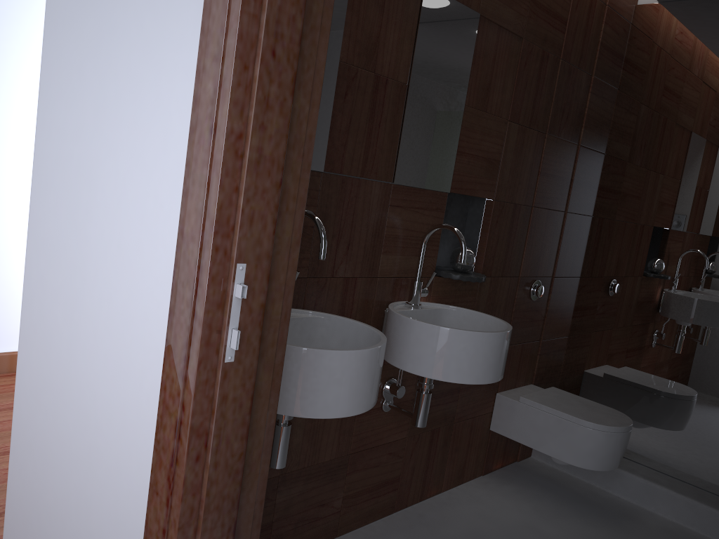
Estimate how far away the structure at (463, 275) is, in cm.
243.9
